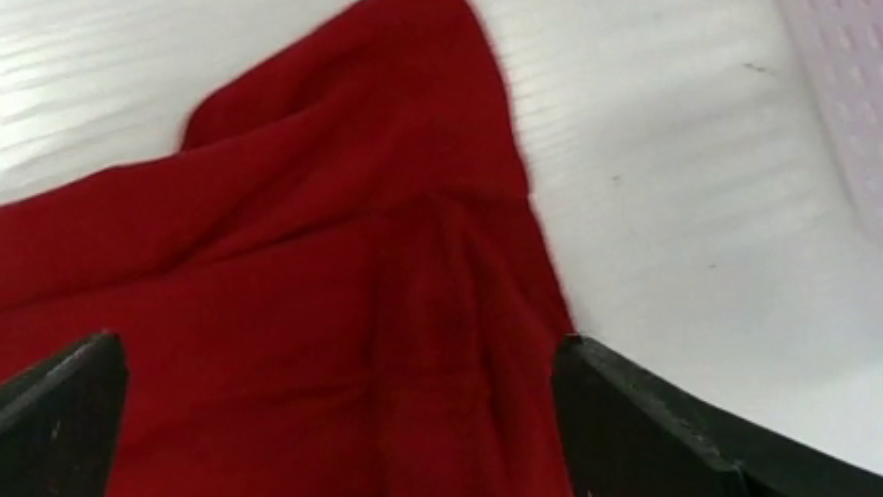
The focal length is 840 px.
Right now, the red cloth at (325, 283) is 78 mm from the gripper tips.
